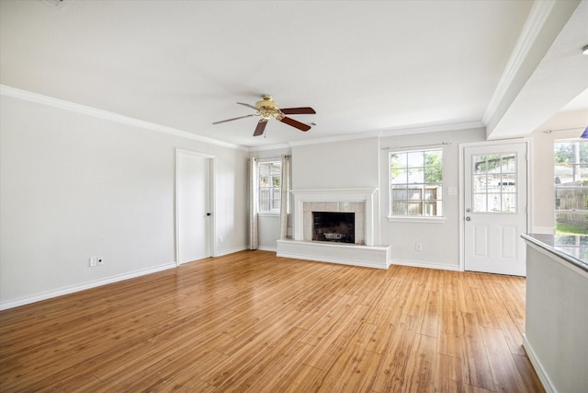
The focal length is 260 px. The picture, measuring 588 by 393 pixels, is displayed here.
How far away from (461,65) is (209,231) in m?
5.03

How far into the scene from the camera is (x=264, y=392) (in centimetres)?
168

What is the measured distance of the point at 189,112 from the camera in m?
3.87

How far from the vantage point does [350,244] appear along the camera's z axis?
526cm

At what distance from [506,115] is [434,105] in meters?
0.83

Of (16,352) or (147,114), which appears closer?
(16,352)

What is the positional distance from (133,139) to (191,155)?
1.15m

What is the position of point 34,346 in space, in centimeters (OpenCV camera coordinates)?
(-219, 126, 224)

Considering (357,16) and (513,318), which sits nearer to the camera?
(357,16)

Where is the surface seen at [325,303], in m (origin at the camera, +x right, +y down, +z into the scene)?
(0.38, 1.26, 3.14)

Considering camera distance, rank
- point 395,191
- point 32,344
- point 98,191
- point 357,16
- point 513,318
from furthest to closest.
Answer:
point 395,191
point 98,191
point 513,318
point 32,344
point 357,16

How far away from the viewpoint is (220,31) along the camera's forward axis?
2.00 metres

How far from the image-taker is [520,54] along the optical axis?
219 centimetres

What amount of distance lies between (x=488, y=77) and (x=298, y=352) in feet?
10.7

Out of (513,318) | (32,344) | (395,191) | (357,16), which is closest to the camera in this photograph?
(357,16)

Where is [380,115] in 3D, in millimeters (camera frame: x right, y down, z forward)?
(1324, -1233, 4039)

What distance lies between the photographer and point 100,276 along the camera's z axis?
3.79m

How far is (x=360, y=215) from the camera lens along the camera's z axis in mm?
5203

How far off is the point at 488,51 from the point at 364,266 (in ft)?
11.8

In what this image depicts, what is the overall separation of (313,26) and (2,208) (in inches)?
150

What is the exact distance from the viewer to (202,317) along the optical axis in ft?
9.09

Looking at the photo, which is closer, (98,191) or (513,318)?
(513,318)

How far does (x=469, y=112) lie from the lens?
12.8ft
